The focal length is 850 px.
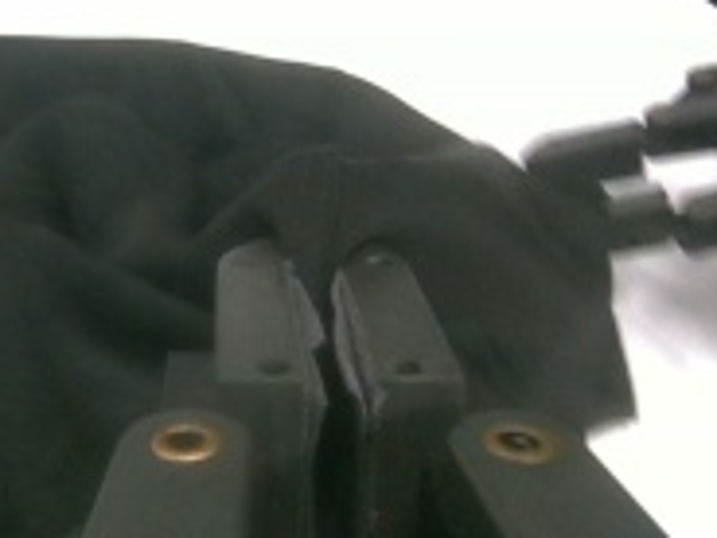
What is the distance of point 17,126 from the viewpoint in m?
0.221

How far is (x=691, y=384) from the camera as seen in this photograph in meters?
0.305

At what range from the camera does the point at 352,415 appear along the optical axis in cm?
8.7

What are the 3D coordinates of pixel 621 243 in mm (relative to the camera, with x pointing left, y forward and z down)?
(-86, 300, -9)

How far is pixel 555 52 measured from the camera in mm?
411

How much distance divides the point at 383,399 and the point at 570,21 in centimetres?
39.4

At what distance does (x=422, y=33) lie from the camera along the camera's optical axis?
37.1 cm

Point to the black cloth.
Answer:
(40, 235)

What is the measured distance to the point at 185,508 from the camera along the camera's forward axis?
0.064 meters

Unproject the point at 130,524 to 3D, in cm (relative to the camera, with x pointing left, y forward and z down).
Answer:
(1.7, 6.1, 1.9)

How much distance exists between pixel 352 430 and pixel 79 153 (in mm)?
158

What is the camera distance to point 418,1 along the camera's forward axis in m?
0.387

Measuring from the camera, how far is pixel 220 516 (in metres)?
0.063
